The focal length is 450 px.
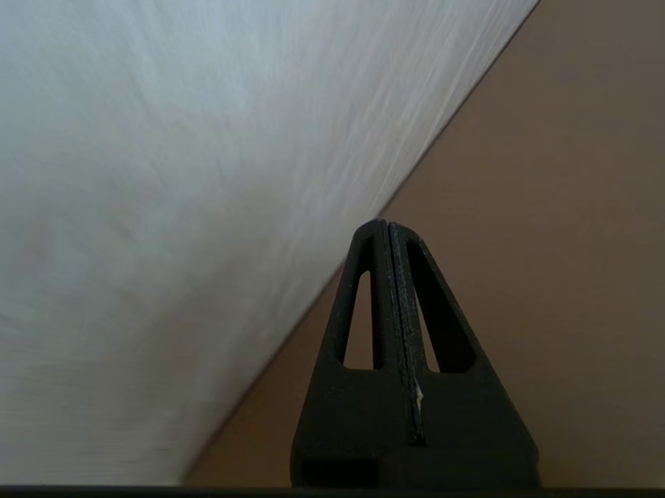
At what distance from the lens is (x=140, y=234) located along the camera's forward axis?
193 mm

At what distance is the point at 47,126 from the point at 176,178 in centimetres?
5.6

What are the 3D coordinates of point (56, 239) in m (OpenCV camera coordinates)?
(-0.099, -0.003, 0.164)

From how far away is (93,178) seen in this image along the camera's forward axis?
6.49 inches

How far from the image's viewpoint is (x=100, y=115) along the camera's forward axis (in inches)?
6.12

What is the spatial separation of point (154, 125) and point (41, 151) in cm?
4.0

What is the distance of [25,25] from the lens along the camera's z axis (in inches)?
5.29

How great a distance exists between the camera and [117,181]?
6.79 inches

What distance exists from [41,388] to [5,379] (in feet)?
0.058

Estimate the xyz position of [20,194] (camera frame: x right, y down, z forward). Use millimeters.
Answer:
(-102, -18, 150)

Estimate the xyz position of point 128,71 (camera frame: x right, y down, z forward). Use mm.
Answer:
(-69, -61, 156)

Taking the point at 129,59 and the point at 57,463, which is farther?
the point at 57,463

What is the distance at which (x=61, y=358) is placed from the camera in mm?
189

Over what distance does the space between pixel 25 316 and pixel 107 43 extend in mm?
102

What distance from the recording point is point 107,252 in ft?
0.603

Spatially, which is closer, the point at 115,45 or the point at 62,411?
the point at 115,45

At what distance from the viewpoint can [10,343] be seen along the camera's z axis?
0.169 m

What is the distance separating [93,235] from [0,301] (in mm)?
37

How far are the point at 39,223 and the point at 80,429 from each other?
0.369 feet

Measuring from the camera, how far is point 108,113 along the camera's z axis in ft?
0.516
